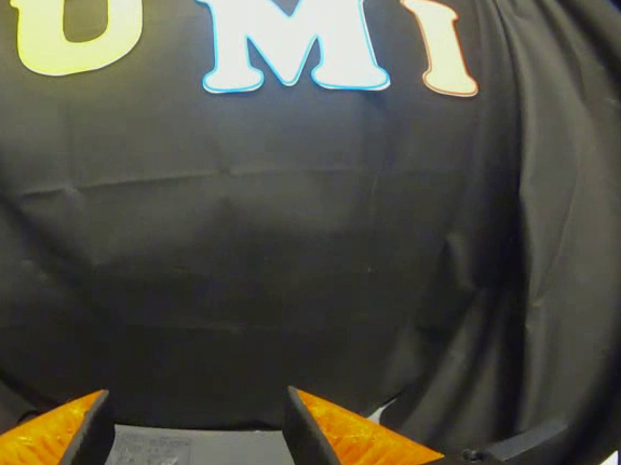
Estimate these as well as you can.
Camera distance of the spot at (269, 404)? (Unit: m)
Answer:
Roughly 0.892 m.
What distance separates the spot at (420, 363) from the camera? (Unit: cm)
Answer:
Roughly 103.2 cm.
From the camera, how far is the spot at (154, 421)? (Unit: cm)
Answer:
Roughly 82.0 cm.
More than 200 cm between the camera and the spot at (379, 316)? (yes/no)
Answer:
No.
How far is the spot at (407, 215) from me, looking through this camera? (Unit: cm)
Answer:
Roughly 80.0 cm.
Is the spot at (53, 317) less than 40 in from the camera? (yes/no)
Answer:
Yes.
